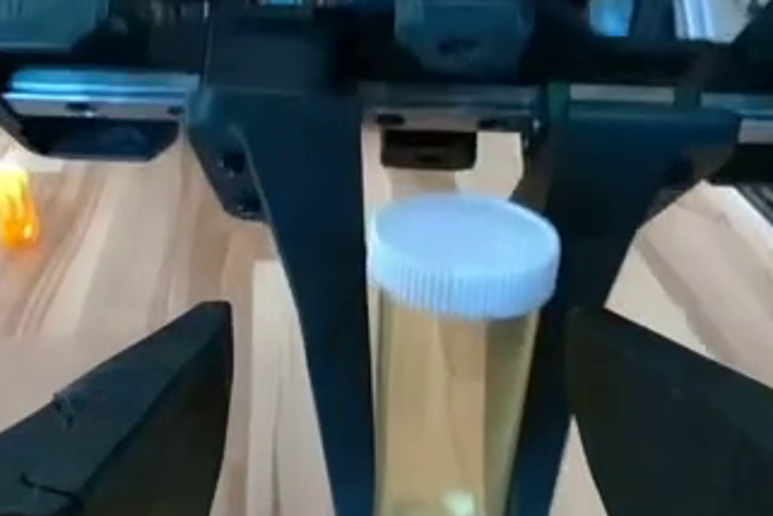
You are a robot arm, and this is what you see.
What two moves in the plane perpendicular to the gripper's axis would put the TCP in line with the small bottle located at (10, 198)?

left by 21.1 centimeters / down by 9.9 centimeters

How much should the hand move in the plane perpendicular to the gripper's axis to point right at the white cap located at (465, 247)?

right by 0.7 centimeters / up by 1.3 centimeters

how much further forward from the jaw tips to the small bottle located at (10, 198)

~34.1 centimeters

